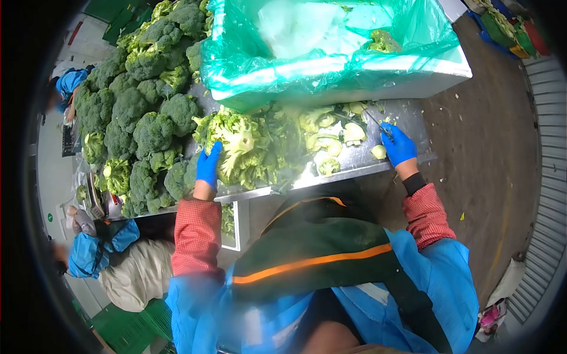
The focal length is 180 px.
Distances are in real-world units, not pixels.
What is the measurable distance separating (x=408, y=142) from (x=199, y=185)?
1.595ft

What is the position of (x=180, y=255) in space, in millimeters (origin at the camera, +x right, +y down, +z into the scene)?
(-246, 160, 277)

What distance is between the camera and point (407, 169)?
1.250 ft

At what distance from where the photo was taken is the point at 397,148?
386 millimetres

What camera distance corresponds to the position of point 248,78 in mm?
254

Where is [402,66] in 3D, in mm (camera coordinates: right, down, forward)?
(163, -182, 228)

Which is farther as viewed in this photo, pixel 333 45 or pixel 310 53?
pixel 333 45

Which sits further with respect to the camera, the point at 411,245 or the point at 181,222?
the point at 181,222

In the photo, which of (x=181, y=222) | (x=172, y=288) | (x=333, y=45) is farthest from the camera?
(x=333, y=45)

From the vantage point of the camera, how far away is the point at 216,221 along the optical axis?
1.124 ft

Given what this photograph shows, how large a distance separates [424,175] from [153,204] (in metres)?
1.62

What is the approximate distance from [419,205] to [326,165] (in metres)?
0.27

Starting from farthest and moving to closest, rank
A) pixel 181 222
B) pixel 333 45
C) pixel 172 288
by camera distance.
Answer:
pixel 333 45
pixel 181 222
pixel 172 288

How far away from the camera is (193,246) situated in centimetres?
29.5

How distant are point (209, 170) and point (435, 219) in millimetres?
494

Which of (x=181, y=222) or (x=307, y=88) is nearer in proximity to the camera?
(x=307, y=88)

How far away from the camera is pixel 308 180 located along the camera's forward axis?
49.3cm

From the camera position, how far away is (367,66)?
0.801 ft

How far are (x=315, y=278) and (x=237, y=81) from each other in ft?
1.02

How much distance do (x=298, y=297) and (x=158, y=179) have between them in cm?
62.6

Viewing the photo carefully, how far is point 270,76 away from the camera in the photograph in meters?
0.25

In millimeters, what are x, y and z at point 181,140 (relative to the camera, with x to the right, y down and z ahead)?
(-414, -119, 507)

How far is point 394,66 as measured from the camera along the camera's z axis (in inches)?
9.10
